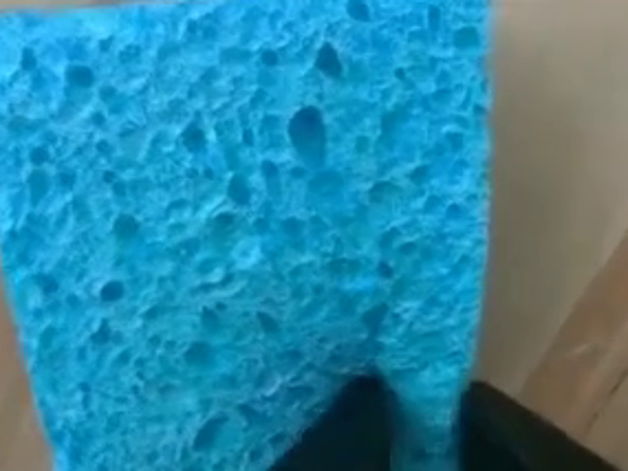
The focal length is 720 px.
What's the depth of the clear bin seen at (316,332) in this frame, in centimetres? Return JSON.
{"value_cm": null}
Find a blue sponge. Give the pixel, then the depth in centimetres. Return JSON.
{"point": [236, 258], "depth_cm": 8.5}
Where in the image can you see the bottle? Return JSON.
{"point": null}
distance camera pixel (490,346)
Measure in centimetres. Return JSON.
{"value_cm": 10.4}
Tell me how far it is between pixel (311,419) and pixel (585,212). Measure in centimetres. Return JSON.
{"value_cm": 4.7}
